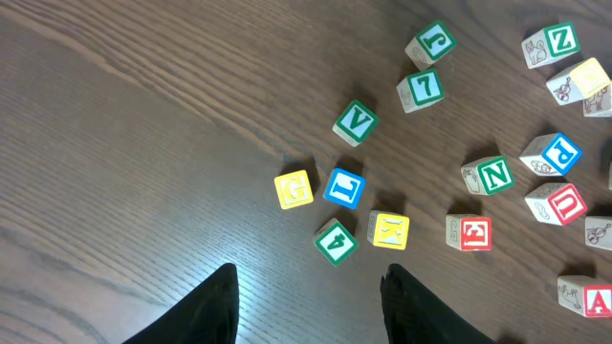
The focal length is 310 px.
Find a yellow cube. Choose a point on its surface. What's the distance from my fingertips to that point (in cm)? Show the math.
Where the fingertips would meet: pixel (305, 282), depth ≈ 9.5 cm
Yellow cube: pixel (292, 182), depth ≈ 28.2 cm
Ahead = object depth - fingertip depth = 28.2 - 9.5 = 18.7 cm
Right of the fingertips ≈ -1.4 cm
Down from the fingertips ≈ -2.4 cm
Distance = sqrt(ahead^2 + right^2 + down^2) = sqrt(18.7^2 + (-1.4)^2 + (-2.4)^2) = 18.9 cm
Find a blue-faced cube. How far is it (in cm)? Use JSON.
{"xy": [551, 154], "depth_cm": 28.8}
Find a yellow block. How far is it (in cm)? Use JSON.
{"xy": [589, 76], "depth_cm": 29.1}
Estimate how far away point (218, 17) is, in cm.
31.5
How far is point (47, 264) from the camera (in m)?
0.305
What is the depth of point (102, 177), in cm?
30.8
